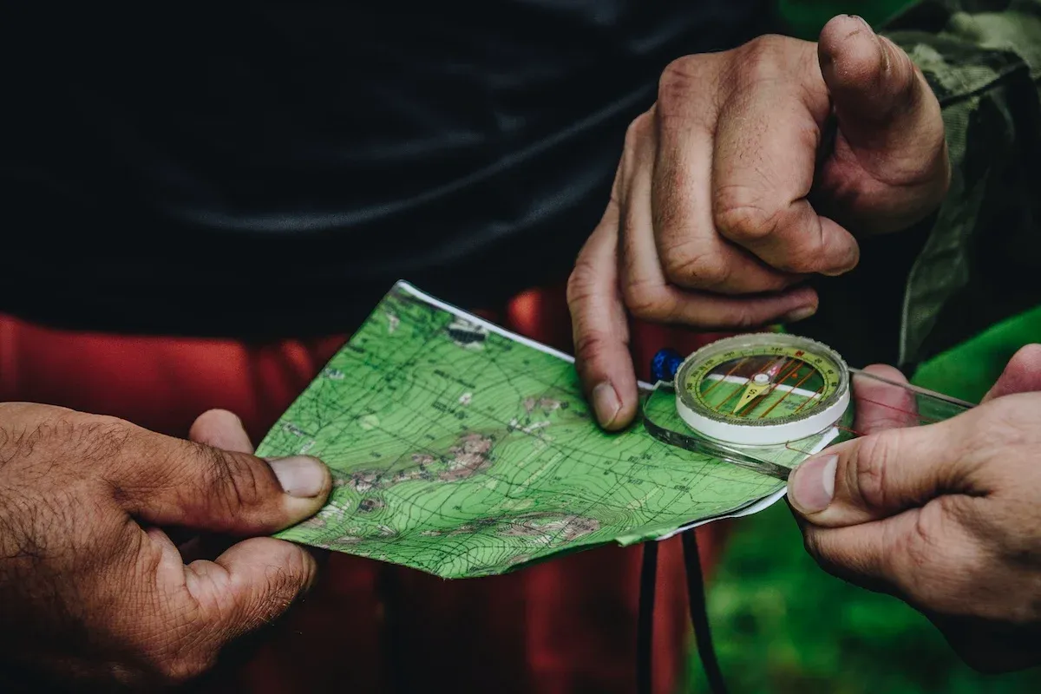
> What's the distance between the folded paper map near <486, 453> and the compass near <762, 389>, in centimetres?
8.9 centimetres
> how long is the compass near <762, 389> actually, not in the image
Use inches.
2.1 inches
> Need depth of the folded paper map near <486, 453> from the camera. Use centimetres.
41.2 centimetres
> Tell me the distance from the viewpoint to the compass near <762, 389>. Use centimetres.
40.1 centimetres
